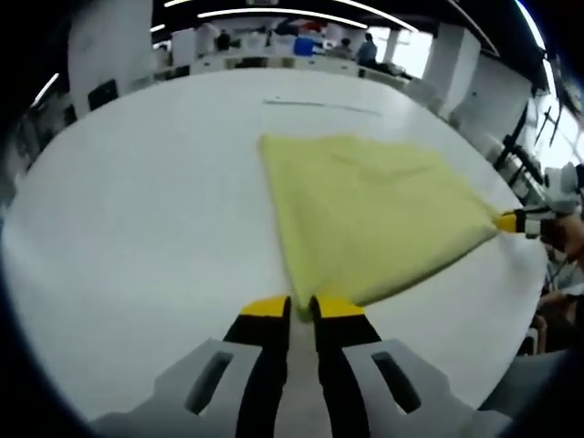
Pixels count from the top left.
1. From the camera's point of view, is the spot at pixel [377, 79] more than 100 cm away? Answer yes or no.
yes
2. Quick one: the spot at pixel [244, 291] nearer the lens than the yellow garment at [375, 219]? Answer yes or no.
yes
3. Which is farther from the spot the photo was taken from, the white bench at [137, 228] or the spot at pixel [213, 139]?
the spot at pixel [213, 139]
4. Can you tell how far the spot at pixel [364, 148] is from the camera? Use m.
about 0.257 m
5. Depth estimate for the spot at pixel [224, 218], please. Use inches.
about 6.2 in
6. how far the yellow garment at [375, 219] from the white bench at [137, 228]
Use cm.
about 22.7 cm
